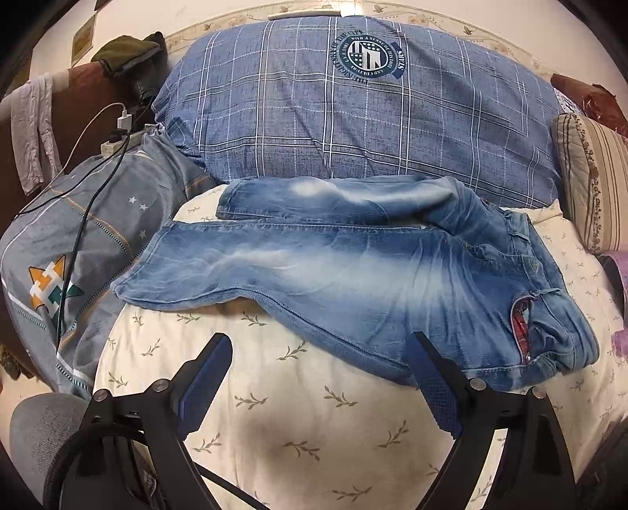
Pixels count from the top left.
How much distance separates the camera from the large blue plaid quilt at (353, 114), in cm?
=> I'd estimate 40.2 centimeters.
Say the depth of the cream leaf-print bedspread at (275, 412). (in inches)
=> The cream leaf-print bedspread at (275, 412) sits about 6.0 inches away.
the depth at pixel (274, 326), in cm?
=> Around 20.8 centimeters.
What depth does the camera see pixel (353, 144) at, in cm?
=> It's 42.2 centimeters away.
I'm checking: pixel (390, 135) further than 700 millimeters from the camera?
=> no
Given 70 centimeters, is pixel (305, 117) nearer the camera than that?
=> yes
